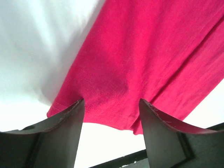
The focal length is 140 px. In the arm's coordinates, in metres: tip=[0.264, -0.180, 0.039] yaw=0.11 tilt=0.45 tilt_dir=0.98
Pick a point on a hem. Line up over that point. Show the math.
Hem: pixel (101, 119)
Spot straight below the gripper: (106, 89)
Error right in the image ≈ -0.008 m
Error up in the image ≈ -0.053 m
Image right, in the arm's axes = (cos(yaw), sin(yaw)) = (cos(0.11), sin(0.11)) = (0.994, 0.110)
Image up, in the arm's axes = (-sin(yaw), cos(yaw)) = (-0.110, 0.994)
Move = error right × image right + error up × image up = -0.008 × (0.994, 0.110) + (-0.053) × (-0.110, 0.994) = (-0.002, -0.054) m
New position = tip + move = (0.264, -0.180) + (-0.002, -0.054) = (0.262, -0.234) m
Distance to move = √((-0.002)² + (-0.054)²) = 0.054 m
Lined up already (within 0.02 m)? 0.054 ≥ 0.02, so no
